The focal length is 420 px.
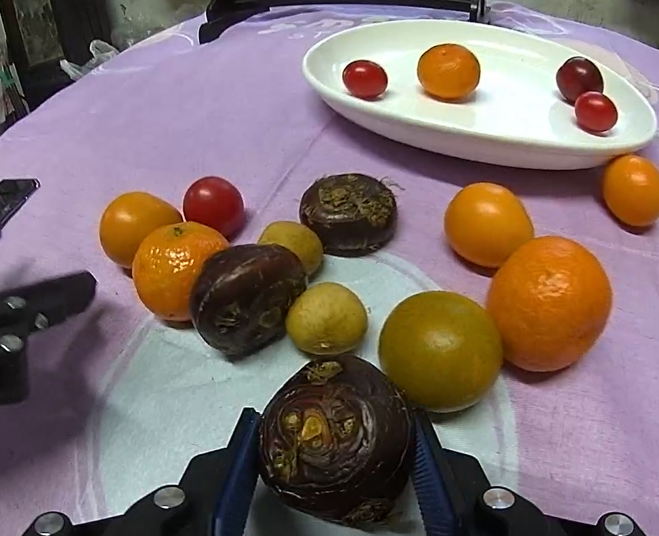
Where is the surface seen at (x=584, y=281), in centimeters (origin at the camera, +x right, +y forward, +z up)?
(7.8, 11.0, -0.2)

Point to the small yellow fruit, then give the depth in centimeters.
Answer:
[327, 320], 13.5 centimeters

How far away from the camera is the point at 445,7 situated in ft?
1.36

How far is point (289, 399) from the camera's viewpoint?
10.6 cm

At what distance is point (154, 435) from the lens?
0.13 m

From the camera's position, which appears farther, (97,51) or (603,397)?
(97,51)

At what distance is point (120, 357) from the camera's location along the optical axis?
0.15 m

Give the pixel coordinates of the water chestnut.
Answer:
[334, 438]

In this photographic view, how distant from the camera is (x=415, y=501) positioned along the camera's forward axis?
0.11 metres

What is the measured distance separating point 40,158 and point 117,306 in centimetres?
24.2

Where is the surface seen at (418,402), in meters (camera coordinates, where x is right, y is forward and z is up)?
(0.026, 0.115, -0.039)

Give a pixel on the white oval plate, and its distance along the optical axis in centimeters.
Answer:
(503, 137), 17.4 centimeters

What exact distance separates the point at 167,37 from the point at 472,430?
606 mm

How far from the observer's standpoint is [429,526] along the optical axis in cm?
7.7

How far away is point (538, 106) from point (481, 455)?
257mm

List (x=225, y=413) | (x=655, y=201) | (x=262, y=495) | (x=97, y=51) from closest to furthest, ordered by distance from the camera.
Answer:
(x=262, y=495), (x=225, y=413), (x=655, y=201), (x=97, y=51)

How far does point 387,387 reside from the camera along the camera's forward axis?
10.4cm

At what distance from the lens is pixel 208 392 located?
14.1 cm

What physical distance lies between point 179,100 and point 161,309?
0.816ft

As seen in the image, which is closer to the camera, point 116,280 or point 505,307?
point 505,307
